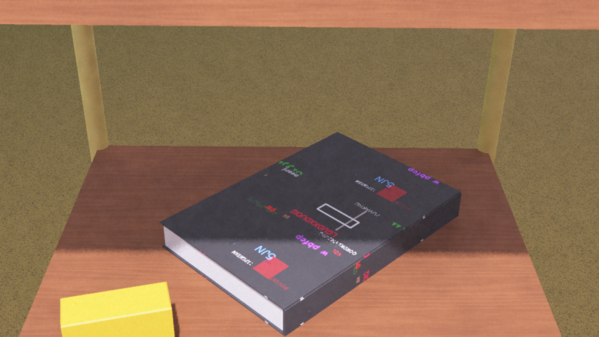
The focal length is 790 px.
Of the book @ x=309, y=228 and point x=408, y=119, nearest the camera position is the book @ x=309, y=228.
The image puts point x=28, y=160 at a depth of 2.39 meters.
Point x=337, y=265 lies at roughly 0.52 meters from the camera.
Measured from the camera, point x=37, y=93 is 2.77 meters away.
In this photo, of point x=287, y=227 and point x=12, y=181, the one closer to the camera is point x=287, y=227.
The depth of point x=464, y=196 is 0.63 meters.
